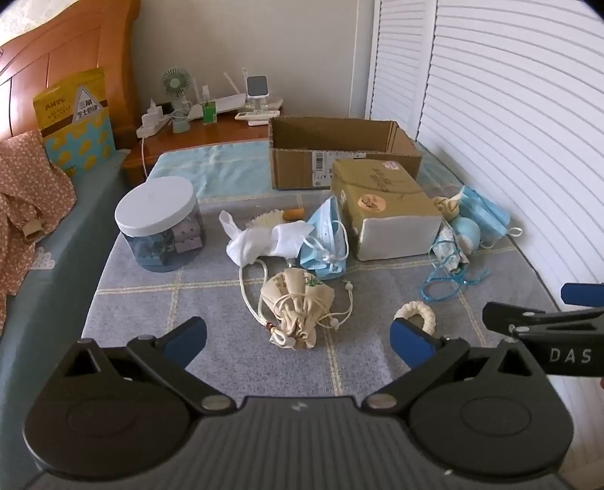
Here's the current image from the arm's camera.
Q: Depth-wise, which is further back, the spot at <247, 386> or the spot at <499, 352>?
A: The spot at <247, 386>
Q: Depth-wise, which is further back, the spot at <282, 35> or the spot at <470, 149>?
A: The spot at <282, 35>
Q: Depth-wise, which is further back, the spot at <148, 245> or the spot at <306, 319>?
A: The spot at <148, 245>
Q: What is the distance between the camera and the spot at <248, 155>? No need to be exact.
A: 49 centimeters
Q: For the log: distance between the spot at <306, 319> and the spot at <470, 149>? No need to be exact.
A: 44 centimeters
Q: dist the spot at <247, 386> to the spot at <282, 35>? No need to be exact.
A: 106 centimeters
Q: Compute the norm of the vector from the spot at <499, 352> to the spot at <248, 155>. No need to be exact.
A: 50 centimeters
